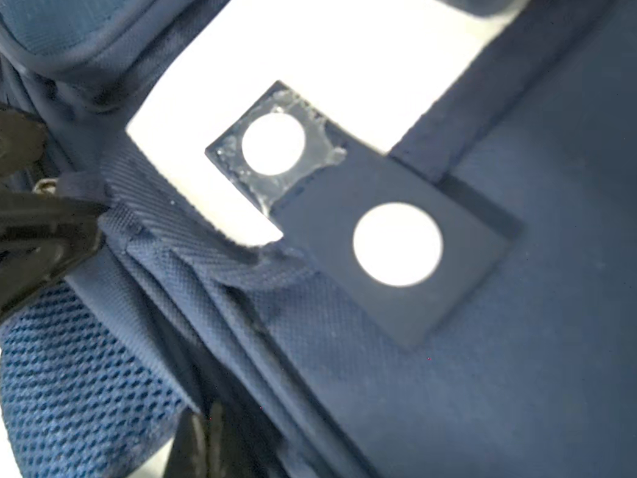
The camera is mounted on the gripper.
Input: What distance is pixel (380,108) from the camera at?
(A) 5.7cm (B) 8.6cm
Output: B
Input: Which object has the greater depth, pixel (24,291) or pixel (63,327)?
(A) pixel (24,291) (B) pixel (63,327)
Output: B
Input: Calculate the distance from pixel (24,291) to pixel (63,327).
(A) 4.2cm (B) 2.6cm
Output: B
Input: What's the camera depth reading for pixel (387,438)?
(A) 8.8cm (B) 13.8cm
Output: A
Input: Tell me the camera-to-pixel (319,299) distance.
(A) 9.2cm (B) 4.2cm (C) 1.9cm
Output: A
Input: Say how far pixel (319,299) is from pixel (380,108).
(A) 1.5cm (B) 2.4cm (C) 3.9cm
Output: C
